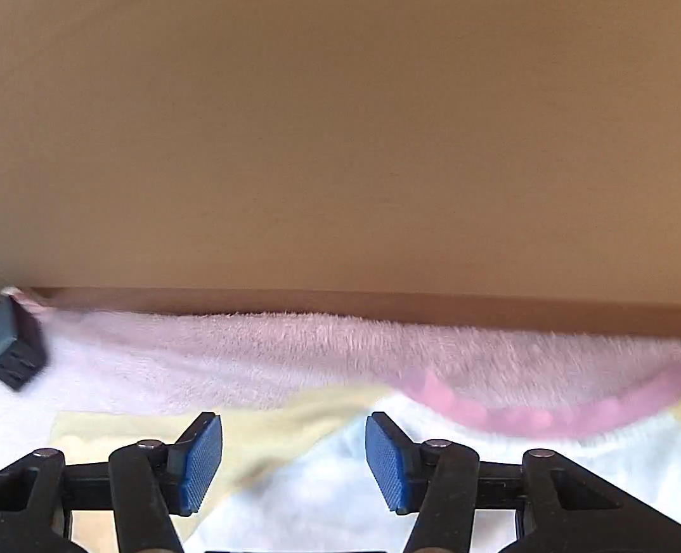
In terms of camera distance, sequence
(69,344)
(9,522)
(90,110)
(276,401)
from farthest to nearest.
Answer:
1. (69,344)
2. (276,401)
3. (90,110)
4. (9,522)

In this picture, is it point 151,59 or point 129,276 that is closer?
point 151,59

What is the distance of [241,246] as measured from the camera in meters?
0.178

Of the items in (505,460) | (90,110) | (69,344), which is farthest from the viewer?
(69,344)

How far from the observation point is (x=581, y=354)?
0.180 m

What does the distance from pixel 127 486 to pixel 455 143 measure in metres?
0.107

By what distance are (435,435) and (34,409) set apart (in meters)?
0.264

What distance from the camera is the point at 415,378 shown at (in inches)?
7.80

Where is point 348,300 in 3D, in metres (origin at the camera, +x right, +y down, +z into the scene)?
(0.003, 0.010, 0.199)

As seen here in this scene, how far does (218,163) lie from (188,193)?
2.2 cm

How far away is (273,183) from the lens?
14.3 cm

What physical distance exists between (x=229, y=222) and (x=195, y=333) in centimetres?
11.2

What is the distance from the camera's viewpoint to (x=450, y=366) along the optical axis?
0.640 ft

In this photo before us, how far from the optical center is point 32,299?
1.029ft

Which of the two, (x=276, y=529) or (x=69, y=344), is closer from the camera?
(x=276, y=529)

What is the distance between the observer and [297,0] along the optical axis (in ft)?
0.291

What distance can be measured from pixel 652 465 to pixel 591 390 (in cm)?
4.1

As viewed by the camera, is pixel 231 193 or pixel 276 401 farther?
pixel 276 401

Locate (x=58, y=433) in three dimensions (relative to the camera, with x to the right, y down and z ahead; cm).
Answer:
(-17.5, 9.6, 24.7)

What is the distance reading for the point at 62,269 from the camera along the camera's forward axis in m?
0.239

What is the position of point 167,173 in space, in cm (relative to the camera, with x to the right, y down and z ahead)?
(-5.6, -3.5, 14.7)

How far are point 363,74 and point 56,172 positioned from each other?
127 millimetres

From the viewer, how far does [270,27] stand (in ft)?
0.315
